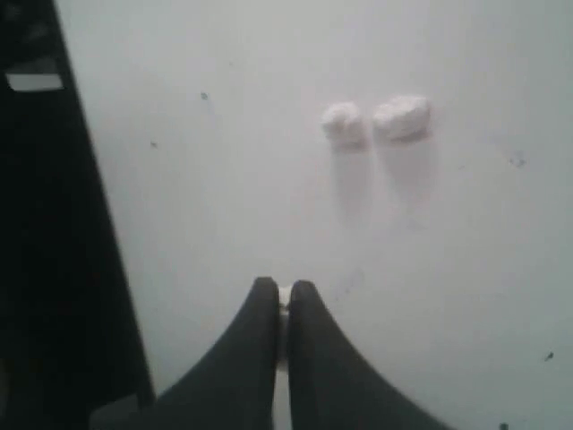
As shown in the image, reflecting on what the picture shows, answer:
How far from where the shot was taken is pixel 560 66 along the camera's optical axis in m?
0.213

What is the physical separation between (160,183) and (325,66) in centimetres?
11.6

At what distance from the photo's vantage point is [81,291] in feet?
0.909

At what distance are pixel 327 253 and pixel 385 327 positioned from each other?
0.160ft

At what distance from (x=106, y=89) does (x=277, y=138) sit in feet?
0.362

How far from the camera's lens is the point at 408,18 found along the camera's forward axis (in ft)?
0.746

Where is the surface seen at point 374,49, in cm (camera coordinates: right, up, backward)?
(4.7, 7.6, -23.1)

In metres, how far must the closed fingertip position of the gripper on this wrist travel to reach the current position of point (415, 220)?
0.130

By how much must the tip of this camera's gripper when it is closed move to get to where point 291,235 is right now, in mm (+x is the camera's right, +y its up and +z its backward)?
(4, 10, -124)

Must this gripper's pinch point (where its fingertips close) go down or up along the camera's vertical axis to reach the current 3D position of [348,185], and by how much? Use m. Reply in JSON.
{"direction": "up", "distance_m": 0.037}

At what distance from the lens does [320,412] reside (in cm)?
6.3

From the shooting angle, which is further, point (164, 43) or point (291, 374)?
point (164, 43)

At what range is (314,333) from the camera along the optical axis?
0.088 m

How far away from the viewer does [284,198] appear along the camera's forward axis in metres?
0.245

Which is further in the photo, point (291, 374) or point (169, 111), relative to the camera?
point (169, 111)

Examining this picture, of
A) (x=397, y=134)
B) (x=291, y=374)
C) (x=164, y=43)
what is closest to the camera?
(x=291, y=374)

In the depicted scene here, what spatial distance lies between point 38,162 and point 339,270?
199mm

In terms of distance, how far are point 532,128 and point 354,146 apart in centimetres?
8.5

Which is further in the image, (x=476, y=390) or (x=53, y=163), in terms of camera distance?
(x=53, y=163)

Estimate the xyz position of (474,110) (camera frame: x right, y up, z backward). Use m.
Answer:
(0.095, 0.043, -0.222)

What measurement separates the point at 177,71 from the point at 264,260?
0.393 ft

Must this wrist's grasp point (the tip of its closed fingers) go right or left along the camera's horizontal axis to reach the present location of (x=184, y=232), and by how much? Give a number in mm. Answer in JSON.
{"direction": "left", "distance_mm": 58}

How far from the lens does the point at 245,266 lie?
25.1 centimetres

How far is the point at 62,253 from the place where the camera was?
0.914 ft

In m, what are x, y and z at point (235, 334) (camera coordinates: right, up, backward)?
(-0.010, -0.027, -0.087)

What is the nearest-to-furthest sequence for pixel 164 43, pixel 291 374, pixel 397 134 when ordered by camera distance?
pixel 291 374, pixel 397 134, pixel 164 43

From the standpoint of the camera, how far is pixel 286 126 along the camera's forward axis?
0.797 feet
